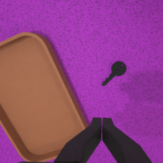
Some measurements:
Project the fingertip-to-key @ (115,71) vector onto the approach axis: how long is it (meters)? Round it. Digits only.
0.10
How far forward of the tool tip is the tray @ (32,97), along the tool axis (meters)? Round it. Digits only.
0.11
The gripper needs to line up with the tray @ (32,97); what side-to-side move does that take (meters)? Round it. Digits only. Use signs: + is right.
-0.13
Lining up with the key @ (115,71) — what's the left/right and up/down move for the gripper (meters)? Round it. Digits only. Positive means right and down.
[0.03, -0.05]
